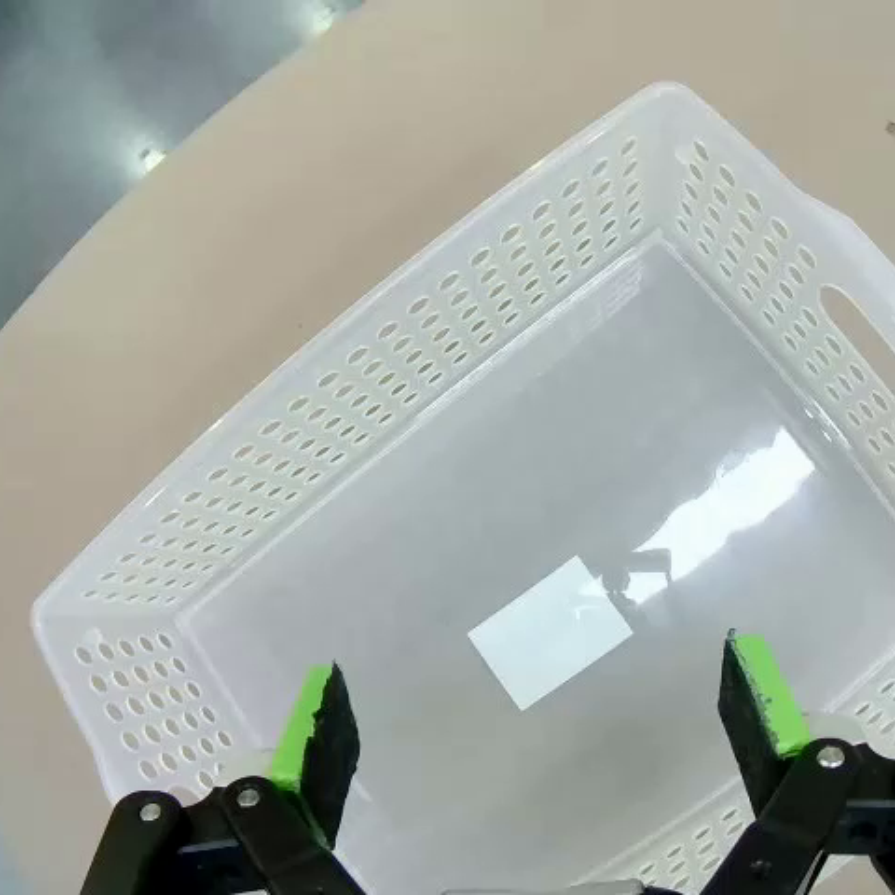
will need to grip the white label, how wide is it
0.037 meters
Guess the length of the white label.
0.052 meters
